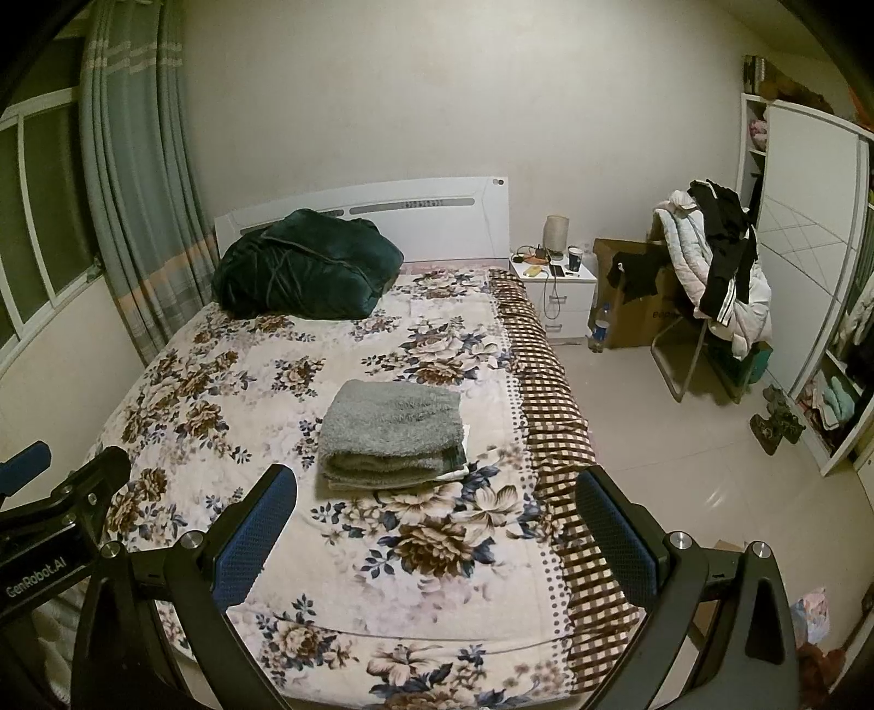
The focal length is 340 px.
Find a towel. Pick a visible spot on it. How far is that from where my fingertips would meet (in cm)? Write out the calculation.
Where the fingertips would meet: at (437, 462), depth ≈ 12.9 cm
Towel: at (394, 429), depth ≈ 69.6 cm
Forward = object depth - fingertip depth = 69.6 - 12.9 = 56.7 cm
Right of the fingertips ≈ -8.5 cm
Down from the fingertips ≈ 9.0 cm
Distance = √(forward² + right² + down²) = √(56.7² + (-8.5)² + 9.0²) = 58.0 cm
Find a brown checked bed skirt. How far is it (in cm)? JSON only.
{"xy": [552, 415], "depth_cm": 87.6}
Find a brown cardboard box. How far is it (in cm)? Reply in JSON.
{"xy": [633, 322], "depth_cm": 178.7}
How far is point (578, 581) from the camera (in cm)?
52.2
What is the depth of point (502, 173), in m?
1.690
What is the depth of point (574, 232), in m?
1.894
